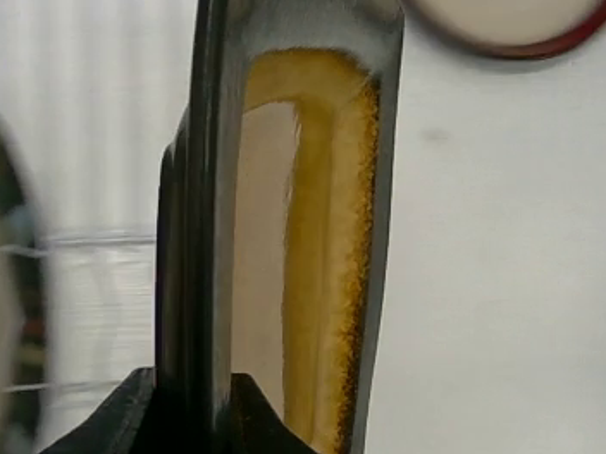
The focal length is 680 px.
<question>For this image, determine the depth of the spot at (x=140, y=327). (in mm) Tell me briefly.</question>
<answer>452 millimetres from the camera.</answer>
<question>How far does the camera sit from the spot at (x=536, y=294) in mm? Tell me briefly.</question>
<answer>I'd say 518 millimetres.</answer>
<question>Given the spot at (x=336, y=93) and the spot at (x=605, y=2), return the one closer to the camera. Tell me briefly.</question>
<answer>Going with the spot at (x=336, y=93).</answer>
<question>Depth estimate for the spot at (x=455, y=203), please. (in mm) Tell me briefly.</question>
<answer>Roughly 519 millimetres from the viewpoint.</answer>
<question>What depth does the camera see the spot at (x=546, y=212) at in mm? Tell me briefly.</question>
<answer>533 millimetres or so.</answer>
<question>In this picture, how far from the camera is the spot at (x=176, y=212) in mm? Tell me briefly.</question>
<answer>Its depth is about 114 millimetres.</answer>
